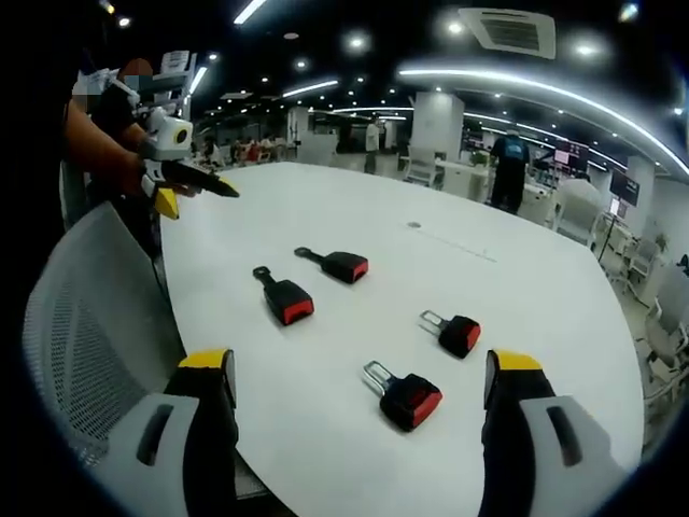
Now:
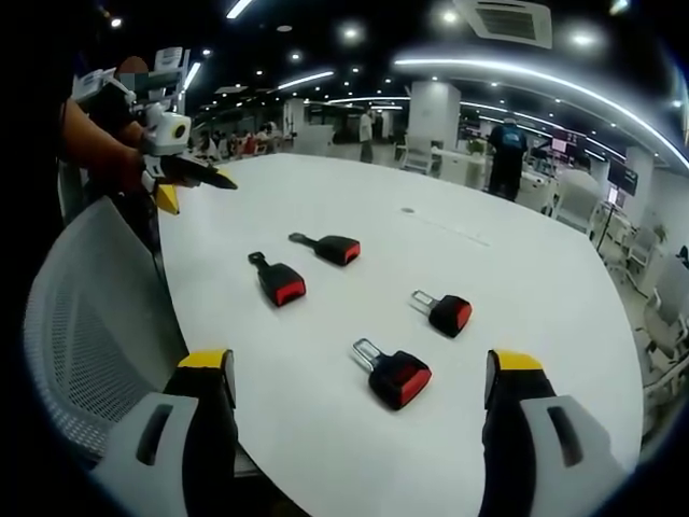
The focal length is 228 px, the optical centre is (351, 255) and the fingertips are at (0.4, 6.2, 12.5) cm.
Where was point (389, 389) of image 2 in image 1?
[401, 412]
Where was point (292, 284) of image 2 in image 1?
[300, 303]
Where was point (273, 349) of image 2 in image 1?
[281, 370]
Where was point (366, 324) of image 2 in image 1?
[375, 346]
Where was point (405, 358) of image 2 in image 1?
[416, 381]
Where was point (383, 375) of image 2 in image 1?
[395, 398]
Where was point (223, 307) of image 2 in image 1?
[227, 322]
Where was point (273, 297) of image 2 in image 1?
[280, 316]
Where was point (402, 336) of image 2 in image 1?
[412, 358]
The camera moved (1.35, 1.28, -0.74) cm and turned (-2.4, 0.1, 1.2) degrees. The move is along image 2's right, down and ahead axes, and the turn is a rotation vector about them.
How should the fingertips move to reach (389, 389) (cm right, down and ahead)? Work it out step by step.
Same point in image 1: (401, 412)
Lens distortion: too large to triangulate
Depth by eye ≈ 18.5 cm
Right of the camera ≈ 3.6 cm
Down from the camera ≈ 12.5 cm
Offset = (right, down, depth) - fingertips = (3.6, 12.5, 18.5) - (0.4, 6.2, 12.5) = (3.2, 6.3, 6.0) cm
Would closing now pinch that exact spot? no
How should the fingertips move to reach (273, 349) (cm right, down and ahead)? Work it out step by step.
Same point in image 1: (281, 370)
Lens distortion: noticeable, but triangulation still works here
Without the rotation = (281, 370) rotated by (2.4, -0.1, -1.2) degrees = (284, 360)
Shift in x = 284 - 273 = 11 px
Pixels from centre = 284 - 351 = -67 px
Depth = (focal length · move right - pixels from centre · move ahead) / shift = (228 · 1.35 - (-67) · (-0.74)) / 11 = (307.8 - 49.58) / 11 = 258.22 / 11 = 23.5 cm
Right of the camera ≈ -8.9 cm
Down from the camera ≈ 10.8 cm
Offset = (right, down, depth) - fingertips = (-8.9, 10.8, 23.5) - (0.4, 6.2, 12.5) = (-9.3, 4.6, 11.0) cm
Would closing now pinch that exact spot? no
